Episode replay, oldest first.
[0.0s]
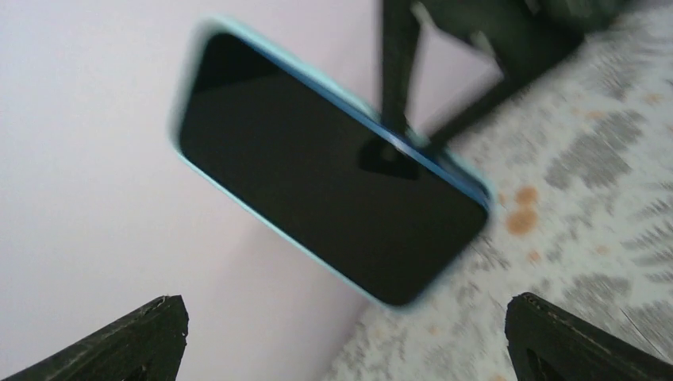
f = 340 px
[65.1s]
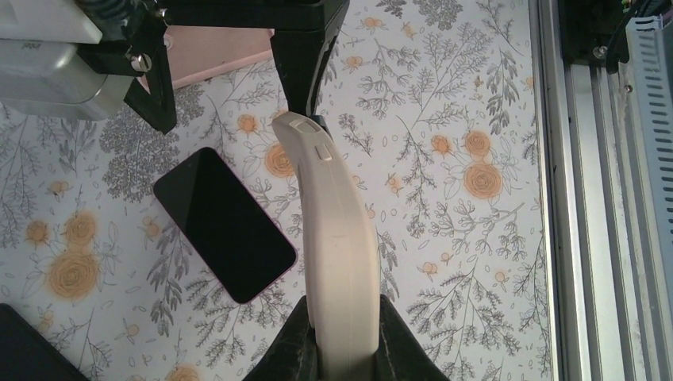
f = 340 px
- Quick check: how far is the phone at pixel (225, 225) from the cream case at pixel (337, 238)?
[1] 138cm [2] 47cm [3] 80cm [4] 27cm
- [4] 27cm
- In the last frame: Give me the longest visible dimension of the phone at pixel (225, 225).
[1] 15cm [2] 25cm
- [1] 15cm
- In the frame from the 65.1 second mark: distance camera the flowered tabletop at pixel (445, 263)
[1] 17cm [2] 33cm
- [2] 33cm
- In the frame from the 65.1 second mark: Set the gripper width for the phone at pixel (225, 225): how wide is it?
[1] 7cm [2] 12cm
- [1] 7cm
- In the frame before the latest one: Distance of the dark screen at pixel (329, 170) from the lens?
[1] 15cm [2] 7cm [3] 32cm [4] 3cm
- [1] 15cm
